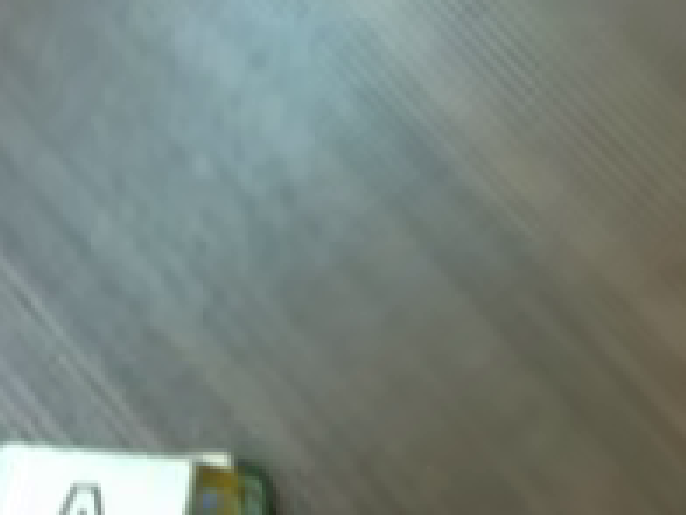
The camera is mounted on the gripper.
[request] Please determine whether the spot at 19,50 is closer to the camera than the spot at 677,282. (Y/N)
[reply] N
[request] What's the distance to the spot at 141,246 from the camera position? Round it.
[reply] 25 cm
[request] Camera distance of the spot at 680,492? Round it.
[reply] 22 cm
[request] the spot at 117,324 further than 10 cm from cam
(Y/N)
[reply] Y
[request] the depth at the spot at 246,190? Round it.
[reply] 25 cm
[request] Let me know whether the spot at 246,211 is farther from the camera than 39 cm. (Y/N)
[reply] N
